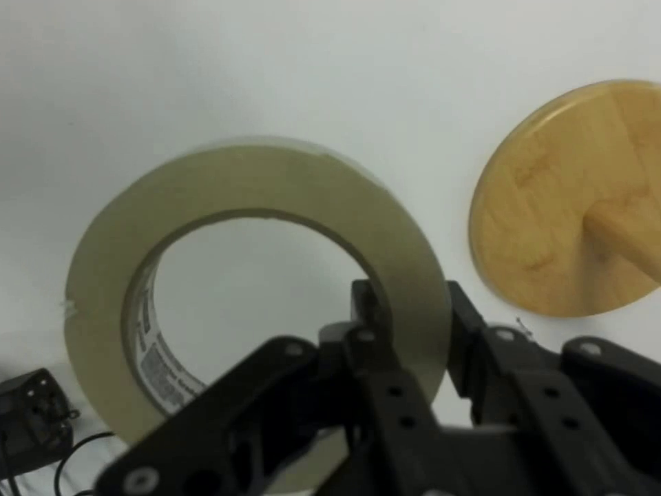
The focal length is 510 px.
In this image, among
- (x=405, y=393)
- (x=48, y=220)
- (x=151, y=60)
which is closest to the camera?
(x=405, y=393)

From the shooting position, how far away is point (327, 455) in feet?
0.51

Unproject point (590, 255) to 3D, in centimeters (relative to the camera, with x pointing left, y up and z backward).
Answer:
(-17.5, -0.5, -35.0)

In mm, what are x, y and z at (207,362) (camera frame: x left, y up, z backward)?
(93, -86, -377)

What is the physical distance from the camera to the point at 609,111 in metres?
0.31

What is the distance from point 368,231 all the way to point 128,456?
79 mm

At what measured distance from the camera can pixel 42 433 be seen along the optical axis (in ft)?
1.12

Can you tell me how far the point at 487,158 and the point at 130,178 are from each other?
0.736 ft

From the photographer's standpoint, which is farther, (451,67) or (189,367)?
(189,367)

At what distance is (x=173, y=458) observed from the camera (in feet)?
0.28

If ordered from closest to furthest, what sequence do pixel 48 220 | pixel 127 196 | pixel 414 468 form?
pixel 414 468 → pixel 127 196 → pixel 48 220

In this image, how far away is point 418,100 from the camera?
30.5cm

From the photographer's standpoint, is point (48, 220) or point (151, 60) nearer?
point (151, 60)

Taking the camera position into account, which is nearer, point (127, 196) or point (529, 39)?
point (127, 196)

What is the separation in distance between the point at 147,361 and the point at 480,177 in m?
0.25

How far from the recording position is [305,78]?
0.958 feet

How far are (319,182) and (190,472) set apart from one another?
75mm

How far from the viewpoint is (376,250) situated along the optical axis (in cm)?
13.8

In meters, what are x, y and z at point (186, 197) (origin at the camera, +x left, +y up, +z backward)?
(0.038, 0.013, -0.130)

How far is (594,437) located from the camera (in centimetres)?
8.7

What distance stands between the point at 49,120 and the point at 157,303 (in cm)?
13.6

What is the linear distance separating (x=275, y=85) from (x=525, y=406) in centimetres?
24.2

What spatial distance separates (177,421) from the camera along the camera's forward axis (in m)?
0.10
